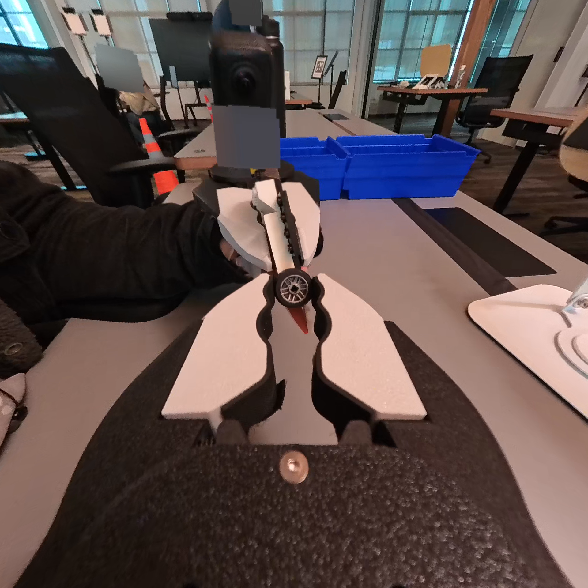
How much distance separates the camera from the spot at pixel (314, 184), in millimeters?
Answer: around 198 millimeters
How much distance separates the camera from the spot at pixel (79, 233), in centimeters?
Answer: around 28.9 centimeters
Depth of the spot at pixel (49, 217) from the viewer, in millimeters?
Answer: around 289 millimeters
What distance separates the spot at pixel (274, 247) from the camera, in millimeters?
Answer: around 139 millimeters
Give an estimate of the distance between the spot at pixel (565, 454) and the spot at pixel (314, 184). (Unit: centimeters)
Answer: around 29.5 centimeters
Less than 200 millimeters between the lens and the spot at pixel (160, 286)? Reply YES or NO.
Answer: NO
